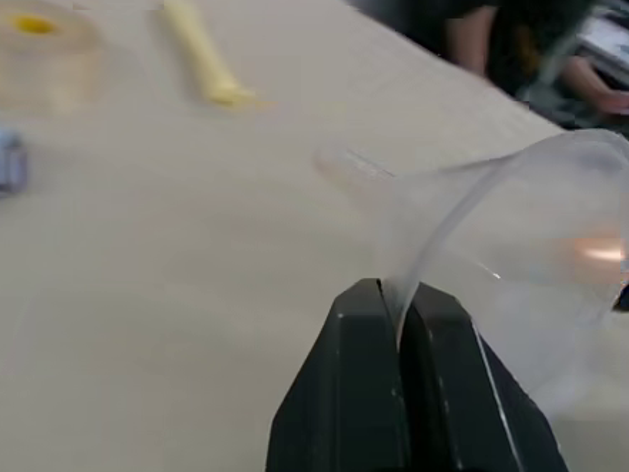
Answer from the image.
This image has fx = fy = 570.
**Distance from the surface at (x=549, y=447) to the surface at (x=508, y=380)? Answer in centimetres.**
1 cm

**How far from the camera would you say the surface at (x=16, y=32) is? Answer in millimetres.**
456 mm

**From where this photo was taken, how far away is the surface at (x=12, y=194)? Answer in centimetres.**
36 cm

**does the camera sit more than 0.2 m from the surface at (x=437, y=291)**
nope

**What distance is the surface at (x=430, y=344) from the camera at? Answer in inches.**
3 in

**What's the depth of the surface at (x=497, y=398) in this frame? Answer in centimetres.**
6 cm

